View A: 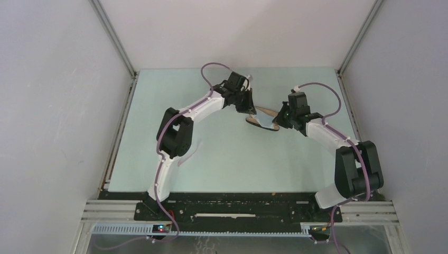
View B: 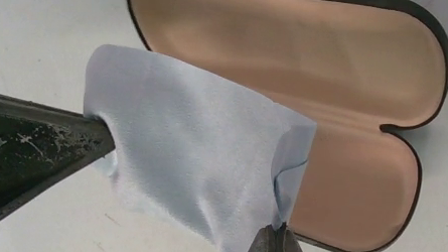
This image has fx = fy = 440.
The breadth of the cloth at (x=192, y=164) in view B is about 0.061 m.
